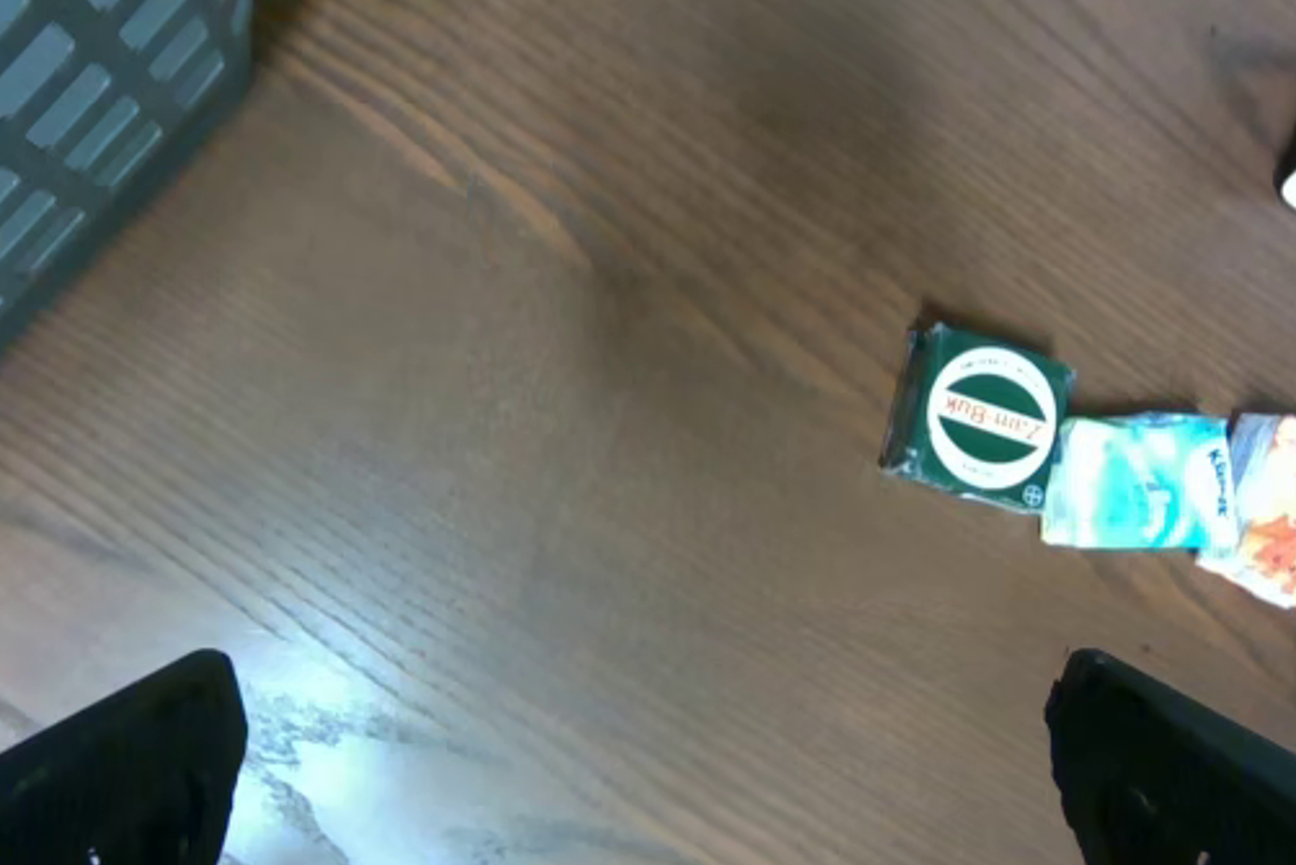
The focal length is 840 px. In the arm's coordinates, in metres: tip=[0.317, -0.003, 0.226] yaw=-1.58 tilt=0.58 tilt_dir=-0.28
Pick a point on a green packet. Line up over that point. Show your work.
Green packet: pixel (979, 406)
Going straight down, the gripper lands at: (530, 551)
Offset right in the picture ≈ 0.172 m
Offset up in the picture ≈ 0.059 m
Picture right, in the arm's axes = (cos(yaw), sin(yaw)) = (cos(-1.58), sin(-1.58)) = (-0.009, -1.000)
Picture up, in the arm's axes = (-sin(yaw), cos(yaw)) = (1.000, -0.009)
Move = offset right * picture right + offset up * picture up = 0.172 * (-0.009, -1.000) + 0.059 * (1.000, -0.009) = (0.057, -0.173) m
Goal = tip + move = (0.317, -0.003) + (0.057, -0.173) = (0.374, -0.176) m
Length of the move = sqrt(0.057^2 + (-0.173)^2) = 0.182 m
Lined up to begin with (within 0.02 m)? 0.182 >= 0.02, so no
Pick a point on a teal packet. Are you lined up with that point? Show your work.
Teal packet: pixel (1139, 491)
Going straight down, the gripper lands at: (530, 551)
Offset right in the picture ≈ 0.239 m
Offset up in the picture ≈ 0.026 m
Picture right, in the arm's axes = (cos(yaw), sin(yaw)) = (cos(-1.58), sin(-1.58)) = (-0.009, -1.000)
Picture up, in the arm's axes = (-sin(yaw), cos(yaw)) = (1.000, -0.009)
Move = offset right * picture right + offset up * picture up = 0.239 * (-0.009, -1.000) + 0.026 * (1.000, -0.009) = (0.024, -0.239) m
Goal = tip + move = (0.317, -0.003) + (0.024, -0.239) = (0.341, -0.242) m
Length of the move = sqrt(0.024^2 + (-0.239)^2) = 0.240 m
Lined up (within 0.02 m)? 0.240 >= 0.02, so no
